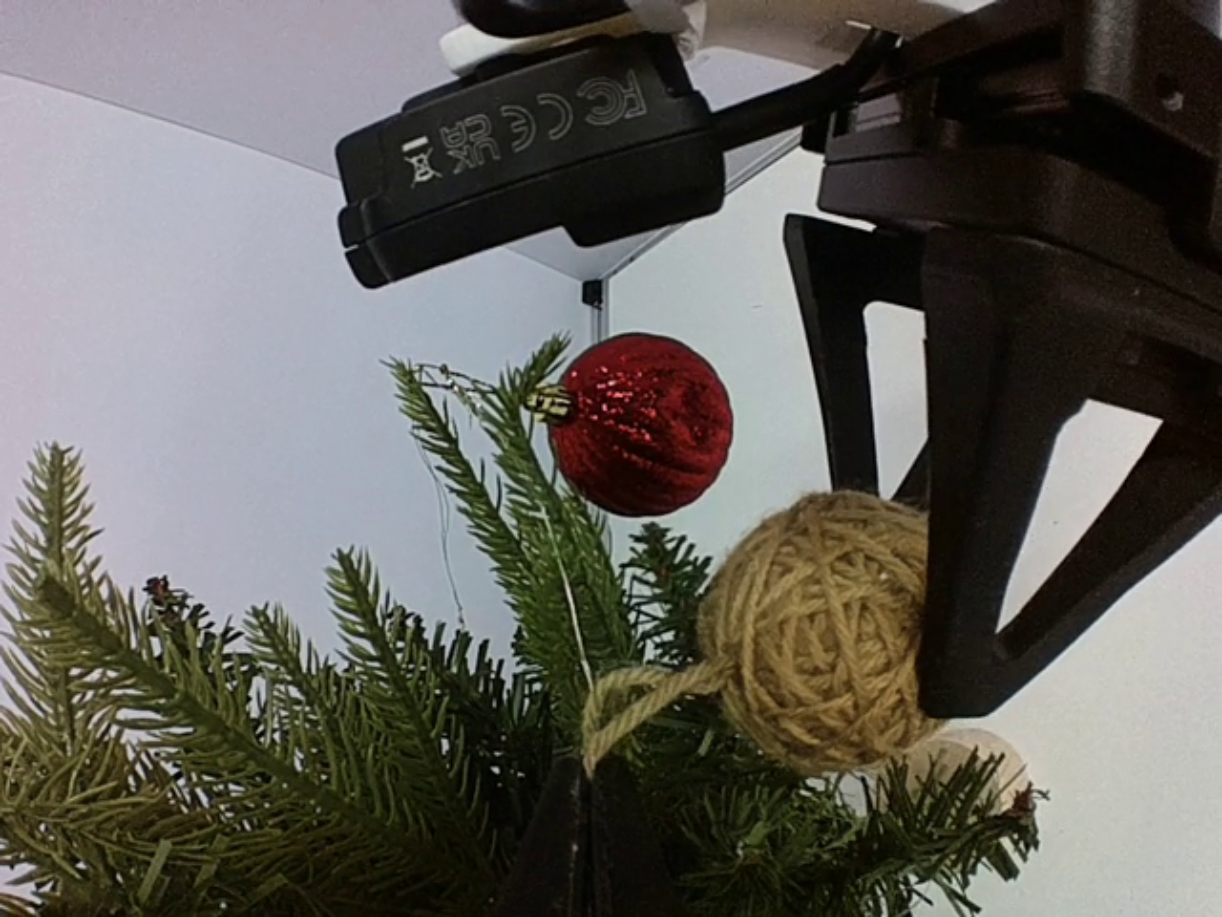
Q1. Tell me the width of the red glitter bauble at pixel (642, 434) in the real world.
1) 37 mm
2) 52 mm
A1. 2

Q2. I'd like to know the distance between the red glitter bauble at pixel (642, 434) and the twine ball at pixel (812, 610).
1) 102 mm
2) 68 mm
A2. 1

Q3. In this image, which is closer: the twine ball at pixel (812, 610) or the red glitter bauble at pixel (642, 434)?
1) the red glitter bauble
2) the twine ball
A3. 2

